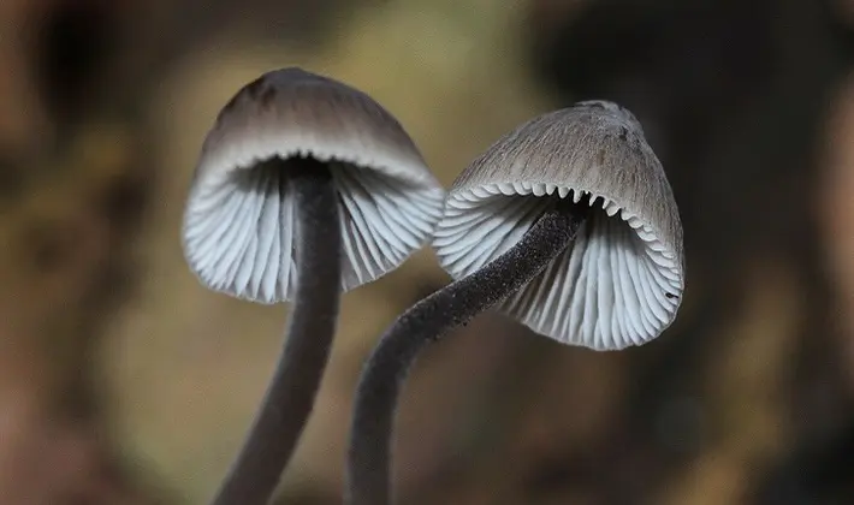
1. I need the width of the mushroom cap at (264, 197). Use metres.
0.016 m.
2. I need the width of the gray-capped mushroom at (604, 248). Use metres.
0.018 m.
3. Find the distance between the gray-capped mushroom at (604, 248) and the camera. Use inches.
3.5 in.
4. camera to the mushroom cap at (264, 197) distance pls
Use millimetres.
85 mm.
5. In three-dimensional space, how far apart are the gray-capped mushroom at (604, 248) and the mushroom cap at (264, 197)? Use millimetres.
25 mm.
